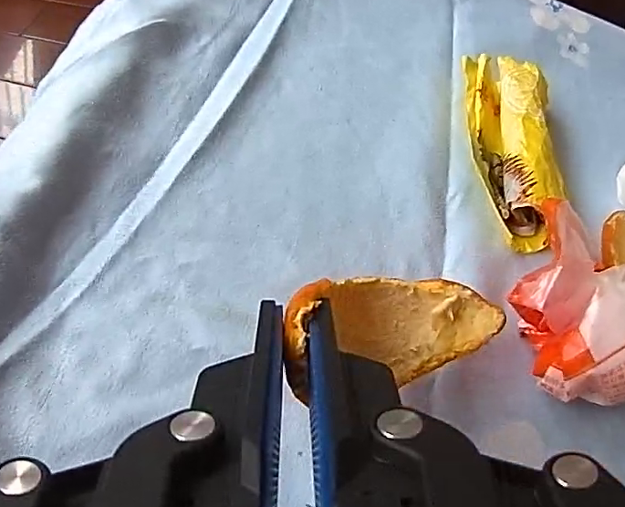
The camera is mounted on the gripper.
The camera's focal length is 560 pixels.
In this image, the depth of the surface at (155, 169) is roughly 192 mm.
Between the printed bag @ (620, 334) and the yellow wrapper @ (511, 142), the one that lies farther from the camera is the yellow wrapper.
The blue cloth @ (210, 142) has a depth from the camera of 204 mm.
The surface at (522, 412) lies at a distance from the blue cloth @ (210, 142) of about 146 mm.
